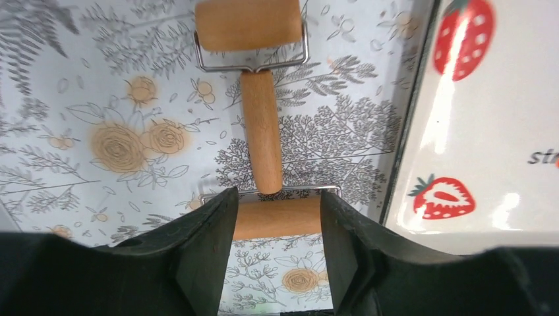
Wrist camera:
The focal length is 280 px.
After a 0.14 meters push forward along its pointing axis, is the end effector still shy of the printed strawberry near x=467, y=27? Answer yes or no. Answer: No.
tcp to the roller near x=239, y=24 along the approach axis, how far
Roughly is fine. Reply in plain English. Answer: In the gripper's forward direction, the gap from the tips to the roller near x=239, y=24 measures 0.08 meters.
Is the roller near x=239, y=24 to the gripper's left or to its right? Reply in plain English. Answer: To center on the roller near x=239, y=24, the arm must translate left.
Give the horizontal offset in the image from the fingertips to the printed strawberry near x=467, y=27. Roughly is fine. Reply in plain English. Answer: Measured sideways from the fingers, the position of the printed strawberry near x=467, y=27 is 0.12 meters right.
